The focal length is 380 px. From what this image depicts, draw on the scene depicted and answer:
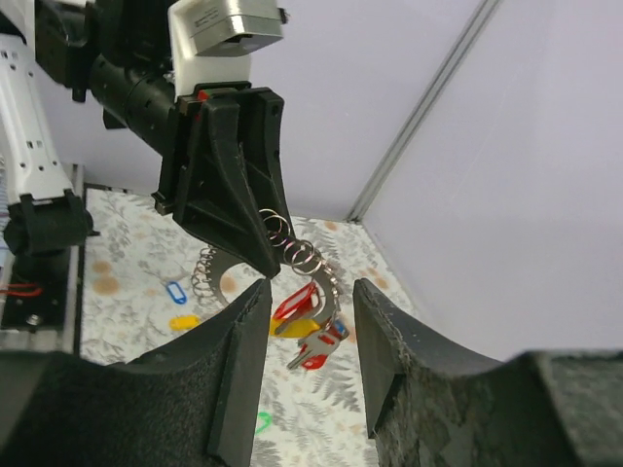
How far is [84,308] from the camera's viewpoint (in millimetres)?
550

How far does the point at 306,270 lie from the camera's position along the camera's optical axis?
0.809ft

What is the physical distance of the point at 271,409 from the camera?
22.17 inches

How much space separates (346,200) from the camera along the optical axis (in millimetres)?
1131

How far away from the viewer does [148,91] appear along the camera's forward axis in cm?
26.9

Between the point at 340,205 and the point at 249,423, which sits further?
the point at 340,205

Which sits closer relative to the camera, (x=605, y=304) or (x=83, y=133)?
(x=605, y=304)

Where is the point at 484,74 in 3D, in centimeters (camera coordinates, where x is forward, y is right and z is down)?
(84.8, 38.0, -36.7)

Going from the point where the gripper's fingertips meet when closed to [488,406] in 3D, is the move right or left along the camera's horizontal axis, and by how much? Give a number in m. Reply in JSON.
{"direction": "right", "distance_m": 0.020}

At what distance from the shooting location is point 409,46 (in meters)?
0.856

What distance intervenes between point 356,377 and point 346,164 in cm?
56.9

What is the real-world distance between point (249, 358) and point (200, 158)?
0.177m

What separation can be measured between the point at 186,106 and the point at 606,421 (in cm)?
23.9

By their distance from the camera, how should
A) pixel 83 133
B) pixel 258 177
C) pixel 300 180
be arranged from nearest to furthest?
pixel 258 177, pixel 83 133, pixel 300 180

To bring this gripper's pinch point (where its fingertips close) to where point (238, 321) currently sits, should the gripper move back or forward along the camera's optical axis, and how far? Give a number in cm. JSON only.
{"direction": "back", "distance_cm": 5.2}

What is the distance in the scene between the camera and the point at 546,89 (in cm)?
73.2

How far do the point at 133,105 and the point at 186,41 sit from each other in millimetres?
80

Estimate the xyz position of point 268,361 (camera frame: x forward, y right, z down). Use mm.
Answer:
(624, -77, 203)

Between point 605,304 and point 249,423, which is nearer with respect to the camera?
point 249,423

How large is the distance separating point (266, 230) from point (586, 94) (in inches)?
27.94

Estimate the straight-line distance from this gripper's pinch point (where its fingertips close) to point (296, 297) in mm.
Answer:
105

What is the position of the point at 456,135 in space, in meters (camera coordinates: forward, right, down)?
(0.901, 0.335, -0.243)

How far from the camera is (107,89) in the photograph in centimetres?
28.1

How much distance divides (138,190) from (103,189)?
0.301 feet

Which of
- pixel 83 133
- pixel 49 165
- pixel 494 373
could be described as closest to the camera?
pixel 494 373

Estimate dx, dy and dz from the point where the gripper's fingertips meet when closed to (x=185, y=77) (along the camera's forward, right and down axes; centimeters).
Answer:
(7.6, -7.7, -11.4)

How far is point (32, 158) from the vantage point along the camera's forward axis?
18.10 inches
